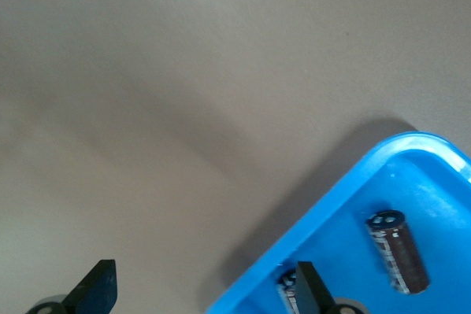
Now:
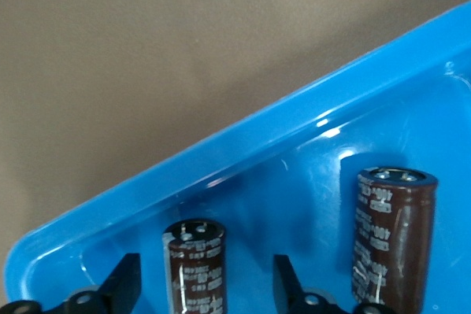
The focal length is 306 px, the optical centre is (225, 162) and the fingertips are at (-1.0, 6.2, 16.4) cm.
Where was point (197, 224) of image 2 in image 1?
[292, 274]
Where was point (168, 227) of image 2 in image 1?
[277, 281]
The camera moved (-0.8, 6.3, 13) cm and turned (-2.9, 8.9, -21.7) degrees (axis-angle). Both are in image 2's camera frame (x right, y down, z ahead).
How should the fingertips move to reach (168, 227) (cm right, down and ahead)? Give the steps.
In image 1: (277, 281)
Lens distortion: small
With the camera's turn undone = (277, 281) rotated by (2.9, -8.9, 21.7) degrees = (186, 265)
Parallax in y = 265 - 227 = 38 px
Pixels from centre = 265 - 162 = 103 px
Depth = (focal length * move down - pixels from centre * move ahead) / parallax = (306 * 6.3 - 103 * 13) / 38 = (1927.8 - 1339) / 38 = 588.8 / 38 = 15.5 cm
Right of the camera = (x - centre x) * depth / focal length = (168 - 225) * 15.5 / 306 = -2.9 cm
Down from the camera = (y - centre y) * depth / focal length = (227 - 162) * 15.5 / 306 = 3.3 cm
From the fingertips = (right, down, depth) - fingertips = (-2.9, 3.3, 15.5) - (-1.0, 6.2, 16.4) = (-1.9, -2.9, -0.9) cm
Between the fingers? no
